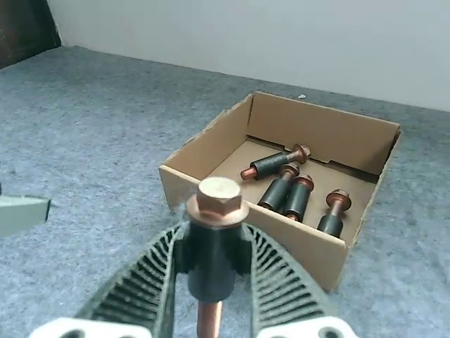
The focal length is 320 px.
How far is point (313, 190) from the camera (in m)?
0.294
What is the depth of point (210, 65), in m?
0.529
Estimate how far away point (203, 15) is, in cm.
48.5
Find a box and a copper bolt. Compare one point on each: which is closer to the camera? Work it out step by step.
Box: at (350, 144), depth ≈ 30.1 cm
Copper bolt: at (208, 315), depth ≈ 13.4 cm
Compare the depths: 13.4 < 30.1
Answer: copper bolt
